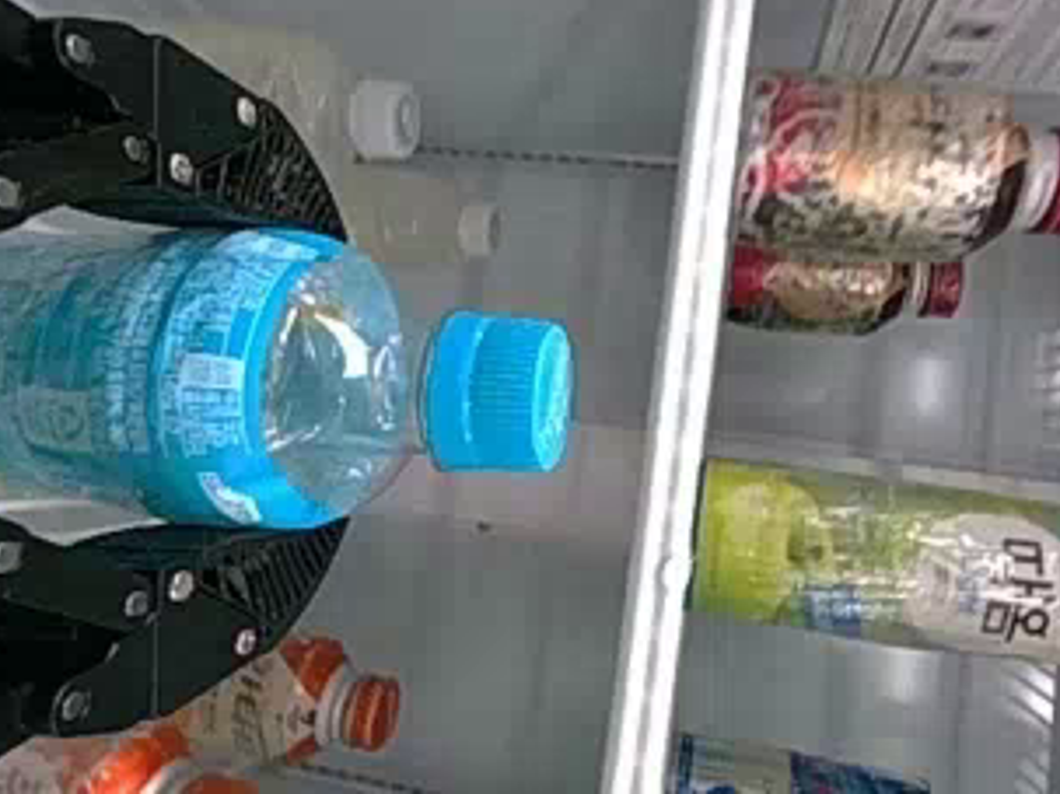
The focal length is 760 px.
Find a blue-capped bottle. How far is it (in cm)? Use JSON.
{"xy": [201, 379], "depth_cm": 12.8}
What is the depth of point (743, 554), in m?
0.256
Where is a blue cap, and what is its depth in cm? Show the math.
Location: (502, 383)
Opposite edges: (498, 316), (498, 470)
Size in pixels = 470 - 316 = 154 px
Actual size ≈ 3.0 cm
Distance from the camera = focal length × actual size / size in pixels = 760 × 3.0 / 154 = 14.8 cm
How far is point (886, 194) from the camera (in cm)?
26.0
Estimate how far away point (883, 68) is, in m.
0.380
